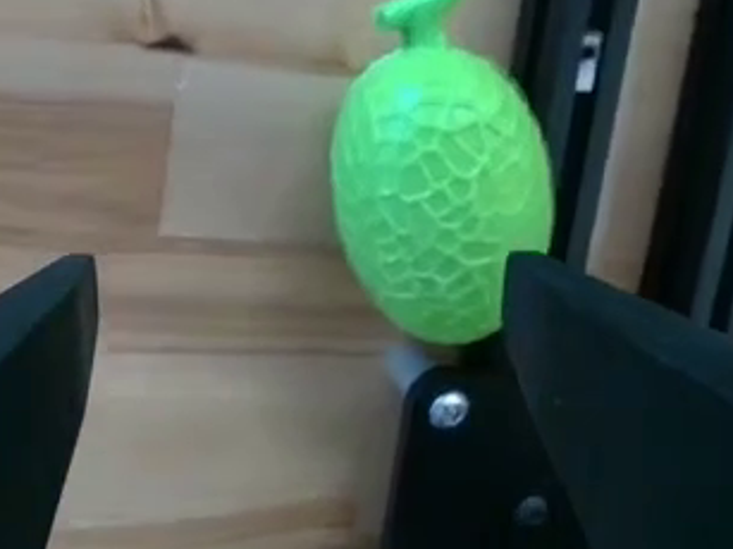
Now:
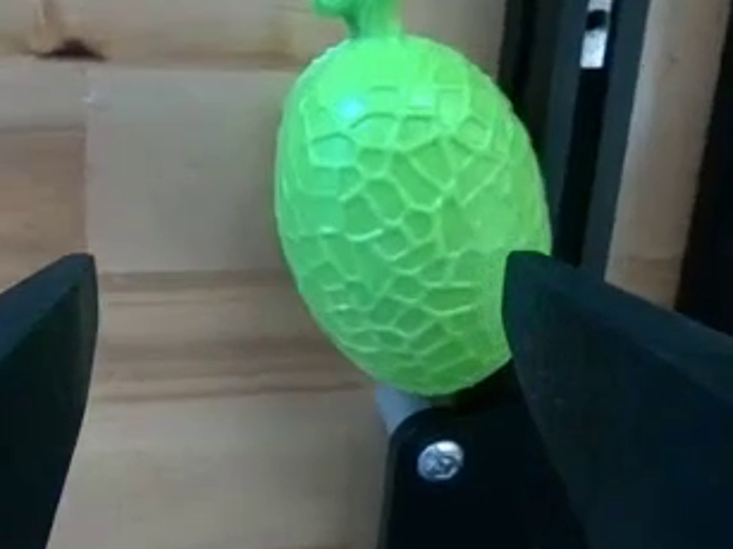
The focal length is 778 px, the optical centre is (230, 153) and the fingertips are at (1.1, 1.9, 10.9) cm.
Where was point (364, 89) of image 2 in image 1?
[419, 82]
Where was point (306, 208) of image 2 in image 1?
[367, 176]
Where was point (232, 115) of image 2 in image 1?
[294, 109]
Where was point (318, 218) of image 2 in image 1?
[378, 183]
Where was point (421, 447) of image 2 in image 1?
[432, 398]
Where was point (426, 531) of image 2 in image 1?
[431, 478]
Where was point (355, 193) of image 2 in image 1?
[411, 161]
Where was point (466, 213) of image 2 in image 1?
[496, 182]
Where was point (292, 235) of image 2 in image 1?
[350, 200]
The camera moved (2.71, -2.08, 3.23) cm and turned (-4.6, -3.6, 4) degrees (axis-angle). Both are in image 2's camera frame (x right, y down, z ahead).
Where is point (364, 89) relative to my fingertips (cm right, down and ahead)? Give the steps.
Same point in image 1: (419, 82)
Lens distortion: small
With the camera's turn undone = (419, 82) rotated by (4.6, 3.6, -4) degrees = (466, 1)
Disparity in x = 466 - 364 = 102 px
Pixels from centre = 466 - 230 = 236 px
Depth = (focal length × move right - pixels from centre × move ahead) / disparity = (778 × 2.71 - 236 × 3.23) / 102 = (2108.38 - 762.28) / 102 = 1346.1 / 102 = 13.2 cm
Right of the camera = (x - centre x) × depth / focal length = (364 - 230) × 13.2 / 778 = 2.3 cm
Down from the camera = (y - centre y) × depth / focal length = (89 - 153) × 13.2 / 778 = -1.1 cm
From the fingertips = (right, down, depth) - fingertips = (2.3, -1.1, 13.2) - (1.1, 1.9, 10.9) = (1.2, -3.0, 2.3) cm
Would closing now pinch that exact spot? no
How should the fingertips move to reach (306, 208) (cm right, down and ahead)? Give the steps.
Same point in image 1: (367, 176)
Lens distortion: small
With the camera's turn undone = (367, 176) rotated by (4.6, 3.6, -4) degrees = (417, 102)
Disparity in x = 417 - 306 = 111 px
Pixels from centre = 417 - 230 = 187 px
Depth = (focal length × move right - pixels from centre × move ahead) / disparity = (778 × 2.71 - 187 × 3.23) / 111 = (2108.38 - 604.01) / 111 = 1504.37 / 111 = 13.6 cm
Right of the camera = (x - centre x) × depth / focal length = (306 - 230) × 13.6 / 778 = 1.3 cm
Down from the camera = (y - centre y) × depth / focal length = (208 - 153) × 13.6 / 778 = 1.0 cm
From the fingertips = (right, down, depth) - fingertips = (1.3, 1.0, 13.6) - (1.1, 1.9, 10.9) = (0.2, -0.9, 2.7) cm
Would closing now pinch that exact spot? no
